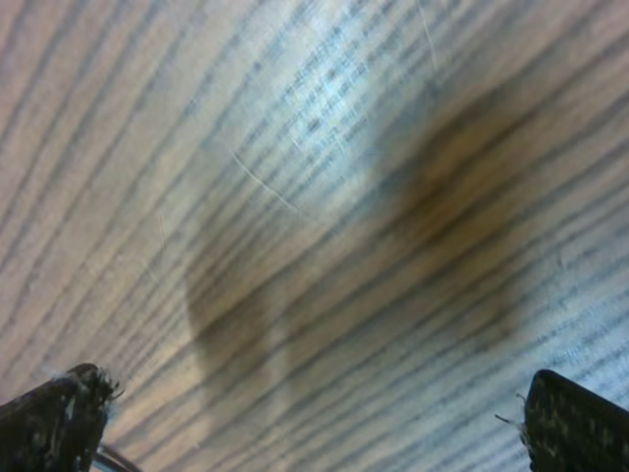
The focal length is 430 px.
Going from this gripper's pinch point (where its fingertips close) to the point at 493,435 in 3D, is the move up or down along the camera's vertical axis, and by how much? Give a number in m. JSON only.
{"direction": "down", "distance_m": 0.023}

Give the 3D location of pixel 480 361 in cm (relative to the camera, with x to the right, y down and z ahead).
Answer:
(4.6, 3.5, 11.7)

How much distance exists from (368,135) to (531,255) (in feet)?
0.169

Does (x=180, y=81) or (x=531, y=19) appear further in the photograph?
(x=180, y=81)

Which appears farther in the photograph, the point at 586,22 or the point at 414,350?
the point at 414,350

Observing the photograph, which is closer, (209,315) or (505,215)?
(505,215)

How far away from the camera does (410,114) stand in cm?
10.5

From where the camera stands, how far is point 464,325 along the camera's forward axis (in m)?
0.116

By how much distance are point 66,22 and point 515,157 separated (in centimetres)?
12.6

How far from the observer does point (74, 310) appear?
143 millimetres

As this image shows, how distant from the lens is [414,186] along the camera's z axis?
0.109 metres

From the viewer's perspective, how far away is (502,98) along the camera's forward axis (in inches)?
3.93

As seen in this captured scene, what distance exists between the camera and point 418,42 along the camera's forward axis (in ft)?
0.330

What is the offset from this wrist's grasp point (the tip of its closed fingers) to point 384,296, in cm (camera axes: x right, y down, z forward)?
(1.8, -1.7, 2.4)

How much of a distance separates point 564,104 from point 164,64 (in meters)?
0.102

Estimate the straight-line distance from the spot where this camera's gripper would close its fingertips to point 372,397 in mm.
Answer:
38

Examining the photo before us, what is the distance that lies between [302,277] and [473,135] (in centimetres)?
5.9

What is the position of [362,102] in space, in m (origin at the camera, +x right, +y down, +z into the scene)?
(0.012, -0.034, 0.107)

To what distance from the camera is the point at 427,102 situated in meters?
0.104

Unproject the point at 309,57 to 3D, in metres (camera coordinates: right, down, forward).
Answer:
(-0.001, -0.045, 0.107)

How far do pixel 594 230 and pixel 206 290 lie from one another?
0.351 feet

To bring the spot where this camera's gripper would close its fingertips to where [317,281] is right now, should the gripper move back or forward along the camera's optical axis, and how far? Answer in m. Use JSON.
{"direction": "forward", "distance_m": 0.027}

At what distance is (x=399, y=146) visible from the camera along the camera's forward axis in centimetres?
10.8

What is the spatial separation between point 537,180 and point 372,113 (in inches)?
1.72

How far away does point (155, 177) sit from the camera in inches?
4.90
